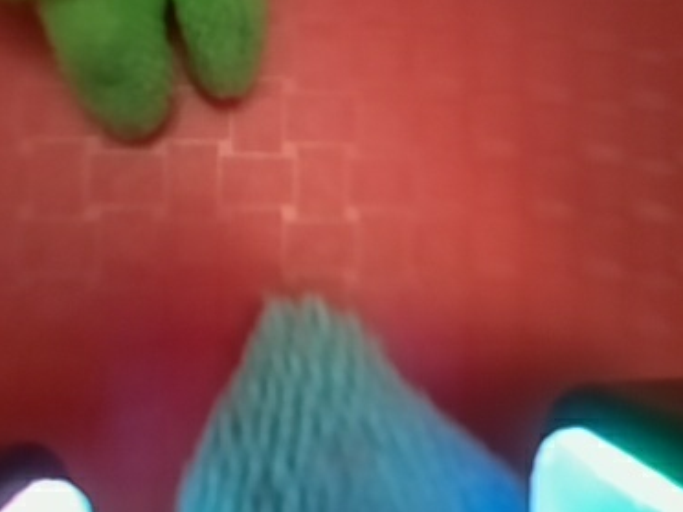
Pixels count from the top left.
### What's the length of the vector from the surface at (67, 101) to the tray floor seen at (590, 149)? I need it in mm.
81 mm

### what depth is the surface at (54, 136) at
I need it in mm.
82 mm

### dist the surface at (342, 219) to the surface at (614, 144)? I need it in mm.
48 mm

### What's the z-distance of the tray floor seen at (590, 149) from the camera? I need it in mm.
100 mm

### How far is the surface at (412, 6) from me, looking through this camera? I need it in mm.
93 mm

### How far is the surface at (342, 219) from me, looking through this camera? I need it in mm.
91 mm

